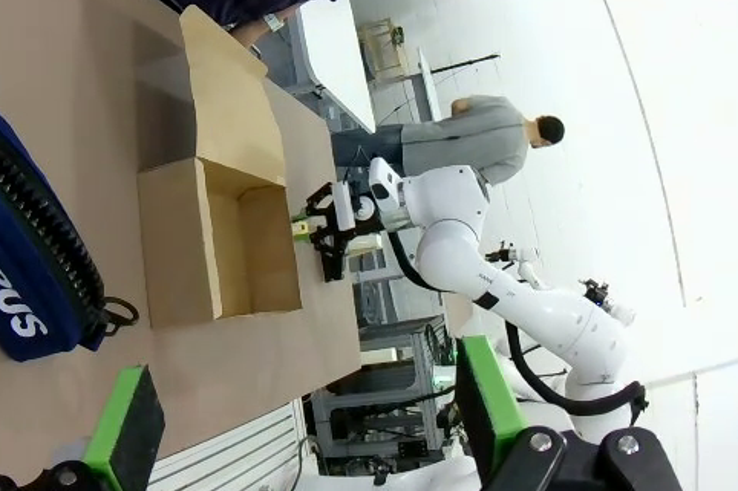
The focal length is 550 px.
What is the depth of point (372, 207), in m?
0.90
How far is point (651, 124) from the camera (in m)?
3.65
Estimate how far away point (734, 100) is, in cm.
331.9
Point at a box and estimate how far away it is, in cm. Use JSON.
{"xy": [242, 251], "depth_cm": 82.9}
